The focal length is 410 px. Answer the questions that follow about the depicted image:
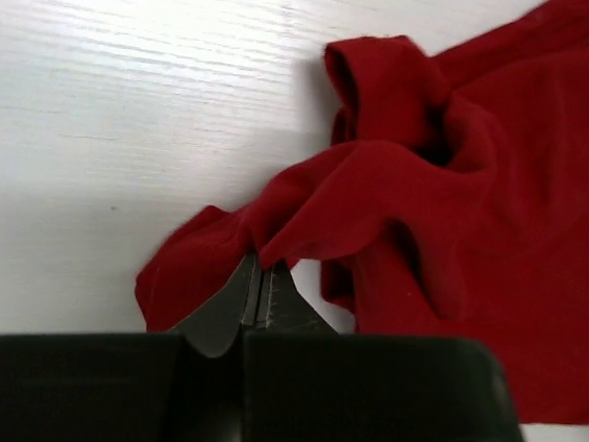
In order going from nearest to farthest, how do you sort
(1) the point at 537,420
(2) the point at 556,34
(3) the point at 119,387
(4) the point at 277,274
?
1. (3) the point at 119,387
2. (4) the point at 277,274
3. (2) the point at 556,34
4. (1) the point at 537,420

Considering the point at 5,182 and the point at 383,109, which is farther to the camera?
the point at 383,109

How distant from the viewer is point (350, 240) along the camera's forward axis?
0.161 meters

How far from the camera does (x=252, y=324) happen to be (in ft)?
0.279

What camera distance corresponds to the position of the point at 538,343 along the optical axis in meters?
0.259

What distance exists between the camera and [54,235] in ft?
0.539

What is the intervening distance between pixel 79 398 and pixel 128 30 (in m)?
0.164

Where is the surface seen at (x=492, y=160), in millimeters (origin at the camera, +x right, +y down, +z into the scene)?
(89, -27, 186)

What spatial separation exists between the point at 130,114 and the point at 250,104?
51mm

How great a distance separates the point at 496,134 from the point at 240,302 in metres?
0.172

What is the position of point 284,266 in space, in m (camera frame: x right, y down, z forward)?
(-0.003, 0.014, 0.131)

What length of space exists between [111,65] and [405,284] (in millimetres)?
154

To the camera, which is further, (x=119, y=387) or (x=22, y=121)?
(x=22, y=121)

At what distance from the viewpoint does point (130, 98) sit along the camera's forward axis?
164mm

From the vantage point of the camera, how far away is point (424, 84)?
0.633ft

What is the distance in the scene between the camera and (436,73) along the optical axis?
0.628ft

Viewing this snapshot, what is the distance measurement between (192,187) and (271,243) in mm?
62

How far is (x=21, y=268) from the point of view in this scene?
0.162 meters

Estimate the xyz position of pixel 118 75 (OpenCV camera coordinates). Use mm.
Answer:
(-71, -58, 160)

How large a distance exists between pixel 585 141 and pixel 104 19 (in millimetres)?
252

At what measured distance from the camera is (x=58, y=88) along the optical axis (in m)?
0.154

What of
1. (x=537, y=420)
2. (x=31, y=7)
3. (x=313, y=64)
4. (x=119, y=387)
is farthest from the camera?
(x=537, y=420)

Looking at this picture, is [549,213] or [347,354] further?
[549,213]
